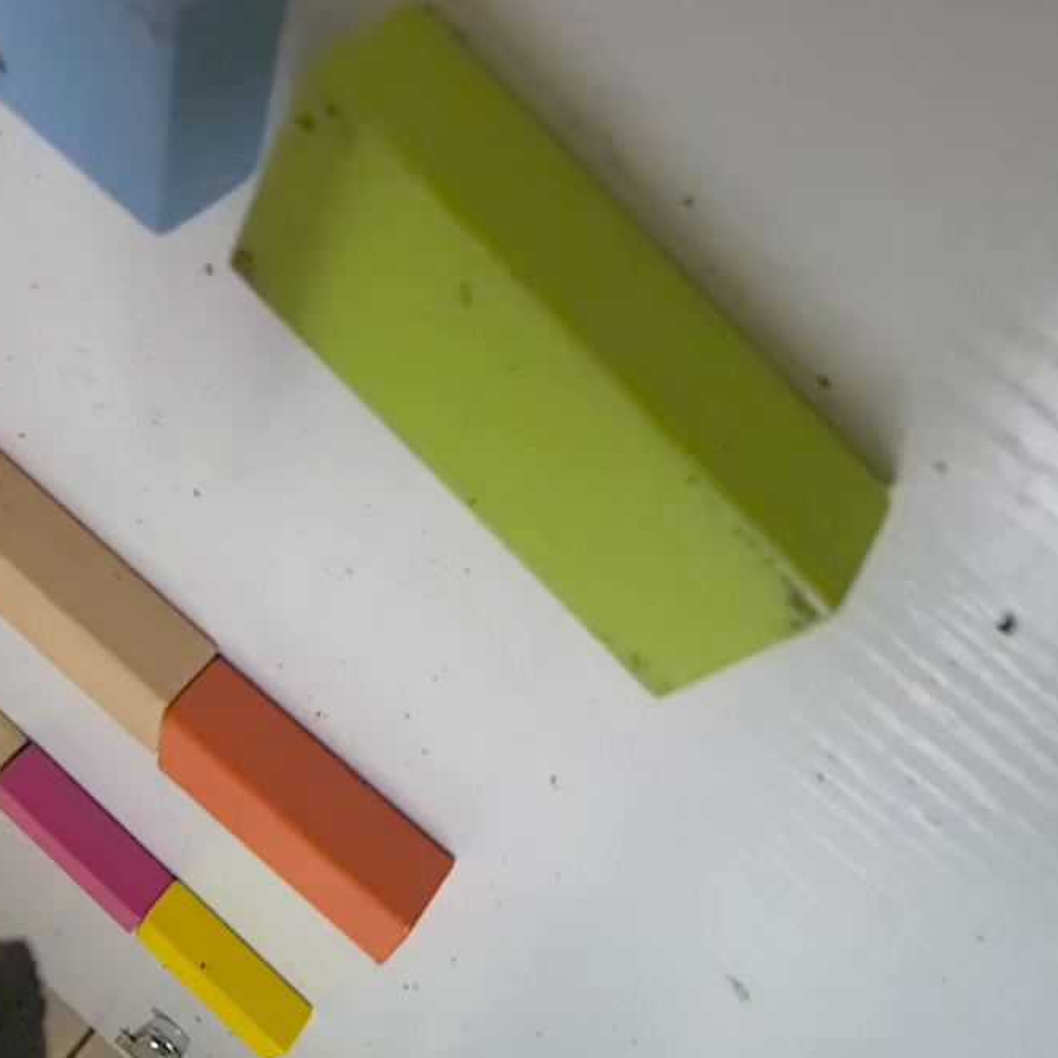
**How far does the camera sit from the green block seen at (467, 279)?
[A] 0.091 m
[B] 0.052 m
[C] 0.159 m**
A

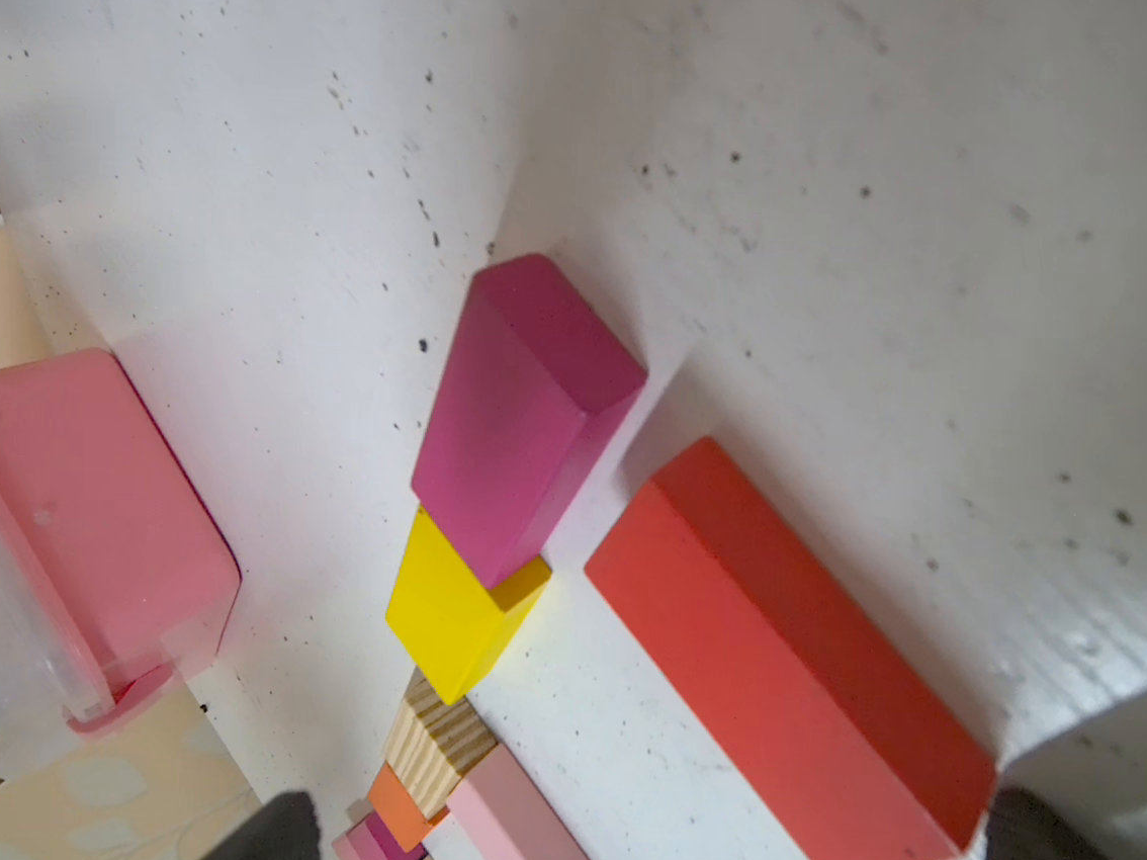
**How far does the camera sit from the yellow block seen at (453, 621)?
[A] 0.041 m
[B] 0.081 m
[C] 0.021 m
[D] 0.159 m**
D

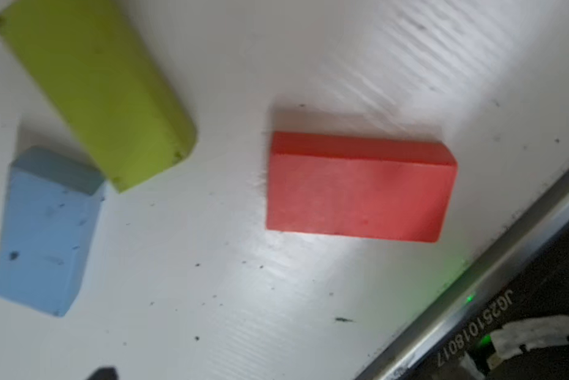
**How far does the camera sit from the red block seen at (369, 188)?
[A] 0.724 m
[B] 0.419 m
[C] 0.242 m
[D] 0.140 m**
D

